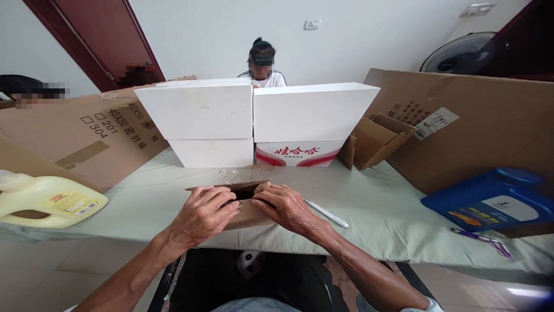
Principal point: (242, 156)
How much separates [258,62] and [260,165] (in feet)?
3.27

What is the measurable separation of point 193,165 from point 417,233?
0.84m

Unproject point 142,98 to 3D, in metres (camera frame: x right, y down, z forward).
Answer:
(-0.303, -0.234, 0.414)

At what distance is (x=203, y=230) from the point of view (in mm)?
208

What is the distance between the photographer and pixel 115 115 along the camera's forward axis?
1.854 ft

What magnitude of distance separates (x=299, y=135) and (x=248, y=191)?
0.33 metres

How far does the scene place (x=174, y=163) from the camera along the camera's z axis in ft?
2.38

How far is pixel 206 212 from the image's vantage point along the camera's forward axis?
215 millimetres

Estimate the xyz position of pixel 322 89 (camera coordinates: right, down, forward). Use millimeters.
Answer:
(231, -257, 392)

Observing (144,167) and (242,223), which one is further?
(144,167)

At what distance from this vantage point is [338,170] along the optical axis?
0.62m

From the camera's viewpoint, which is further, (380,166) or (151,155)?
(151,155)

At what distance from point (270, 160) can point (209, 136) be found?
0.31 m

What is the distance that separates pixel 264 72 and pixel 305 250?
1341mm

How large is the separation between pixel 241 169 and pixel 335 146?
40.9 centimetres

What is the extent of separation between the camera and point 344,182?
565 millimetres

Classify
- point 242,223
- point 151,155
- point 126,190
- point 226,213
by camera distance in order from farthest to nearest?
point 151,155
point 126,190
point 242,223
point 226,213

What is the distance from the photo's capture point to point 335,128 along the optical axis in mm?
471

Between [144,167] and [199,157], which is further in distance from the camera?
[144,167]

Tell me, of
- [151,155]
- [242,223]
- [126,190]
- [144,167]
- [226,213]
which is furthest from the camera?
[151,155]

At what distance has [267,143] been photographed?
1.827ft

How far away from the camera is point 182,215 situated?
0.23 metres

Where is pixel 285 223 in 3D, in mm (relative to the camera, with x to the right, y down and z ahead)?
(76, 159, 245)
